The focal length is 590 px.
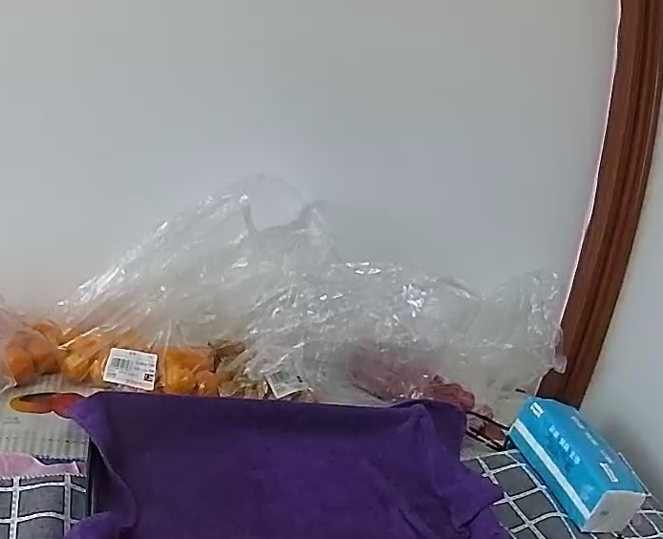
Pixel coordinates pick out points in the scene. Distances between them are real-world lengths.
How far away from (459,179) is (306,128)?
211 millimetres

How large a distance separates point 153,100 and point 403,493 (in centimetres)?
47.0

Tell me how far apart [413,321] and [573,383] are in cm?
46.5

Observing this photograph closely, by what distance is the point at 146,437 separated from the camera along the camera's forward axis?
1.571 ft

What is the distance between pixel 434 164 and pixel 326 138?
14.5 cm

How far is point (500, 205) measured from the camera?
783 mm

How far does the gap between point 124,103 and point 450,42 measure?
1.300ft

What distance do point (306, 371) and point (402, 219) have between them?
0.825ft

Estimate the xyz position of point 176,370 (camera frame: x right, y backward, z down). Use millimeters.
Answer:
(-155, -568, 100)

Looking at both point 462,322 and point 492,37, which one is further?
point 492,37

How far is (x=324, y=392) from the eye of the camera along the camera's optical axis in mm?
604

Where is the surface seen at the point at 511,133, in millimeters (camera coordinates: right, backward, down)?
(247, -759, -192)

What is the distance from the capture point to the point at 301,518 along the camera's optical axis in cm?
43.6

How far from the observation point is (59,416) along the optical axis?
0.493m

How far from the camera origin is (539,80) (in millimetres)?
752

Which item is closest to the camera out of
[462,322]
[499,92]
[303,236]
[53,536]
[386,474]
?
[53,536]

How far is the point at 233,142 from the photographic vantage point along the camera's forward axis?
64.6 centimetres

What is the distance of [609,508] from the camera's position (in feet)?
1.662

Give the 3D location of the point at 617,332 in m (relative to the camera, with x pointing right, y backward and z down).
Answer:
(0.433, -0.811, 0.062)

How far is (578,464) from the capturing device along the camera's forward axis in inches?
21.08

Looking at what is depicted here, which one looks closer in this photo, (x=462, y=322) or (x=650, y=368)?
(x=462, y=322)

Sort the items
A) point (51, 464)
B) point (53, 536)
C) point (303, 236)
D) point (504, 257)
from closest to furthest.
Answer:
1. point (53, 536)
2. point (51, 464)
3. point (303, 236)
4. point (504, 257)

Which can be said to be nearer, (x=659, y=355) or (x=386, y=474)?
(x=386, y=474)
